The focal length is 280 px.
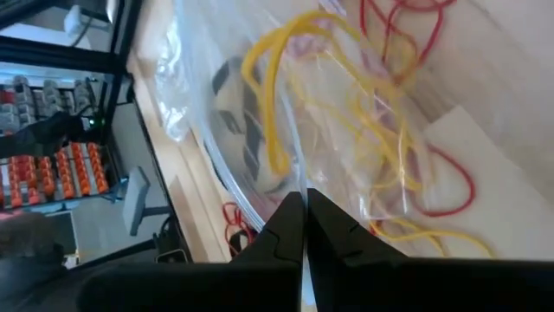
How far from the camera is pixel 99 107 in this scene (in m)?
0.703

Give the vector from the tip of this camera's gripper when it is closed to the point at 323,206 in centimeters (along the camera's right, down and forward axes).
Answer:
(0.4, -0.3, -2.3)

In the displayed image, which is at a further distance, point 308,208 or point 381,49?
point 381,49

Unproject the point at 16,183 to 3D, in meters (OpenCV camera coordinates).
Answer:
(-2.761, 0.291, 2.984)

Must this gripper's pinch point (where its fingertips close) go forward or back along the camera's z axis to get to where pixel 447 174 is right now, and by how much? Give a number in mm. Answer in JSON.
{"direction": "forward", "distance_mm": 60}

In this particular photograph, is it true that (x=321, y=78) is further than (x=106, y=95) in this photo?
No

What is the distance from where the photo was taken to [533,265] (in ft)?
0.113

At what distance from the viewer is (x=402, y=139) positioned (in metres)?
0.187

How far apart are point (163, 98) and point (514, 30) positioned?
1.437ft

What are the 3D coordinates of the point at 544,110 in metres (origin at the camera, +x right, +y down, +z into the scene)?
(0.131, -0.022, 0.136)

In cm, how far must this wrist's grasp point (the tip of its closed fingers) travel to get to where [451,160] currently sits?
11.2

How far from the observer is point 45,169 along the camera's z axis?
10.178ft

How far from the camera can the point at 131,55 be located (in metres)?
0.561

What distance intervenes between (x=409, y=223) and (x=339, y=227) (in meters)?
0.140

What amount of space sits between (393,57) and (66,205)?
12.896 feet

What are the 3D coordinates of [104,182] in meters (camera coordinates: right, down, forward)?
(-2.013, 0.310, 3.303)

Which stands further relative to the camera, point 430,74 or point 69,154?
point 69,154

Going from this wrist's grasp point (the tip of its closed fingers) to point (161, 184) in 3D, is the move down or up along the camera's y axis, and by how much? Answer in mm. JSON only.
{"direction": "down", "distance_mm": 31}

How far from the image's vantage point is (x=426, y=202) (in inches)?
7.05

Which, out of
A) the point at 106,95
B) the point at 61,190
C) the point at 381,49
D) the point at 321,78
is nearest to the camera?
the point at 381,49

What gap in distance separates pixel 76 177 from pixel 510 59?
3.926 m

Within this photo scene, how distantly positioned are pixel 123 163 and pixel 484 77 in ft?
12.039

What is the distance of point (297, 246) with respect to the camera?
64mm

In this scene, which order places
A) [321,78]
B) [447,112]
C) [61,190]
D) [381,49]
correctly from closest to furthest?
[447,112] → [381,49] → [321,78] → [61,190]

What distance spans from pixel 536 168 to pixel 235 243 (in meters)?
0.269

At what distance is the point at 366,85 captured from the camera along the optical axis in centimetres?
20.2

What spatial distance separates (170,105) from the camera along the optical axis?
0.439 meters
